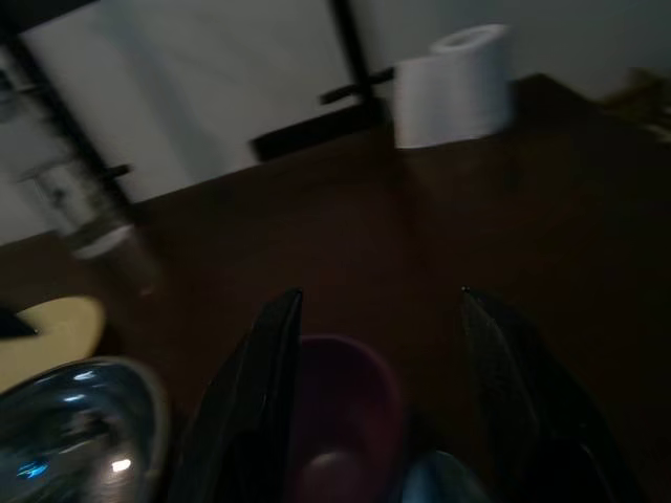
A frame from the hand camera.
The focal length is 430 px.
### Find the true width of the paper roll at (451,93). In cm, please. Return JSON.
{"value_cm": 10.8}

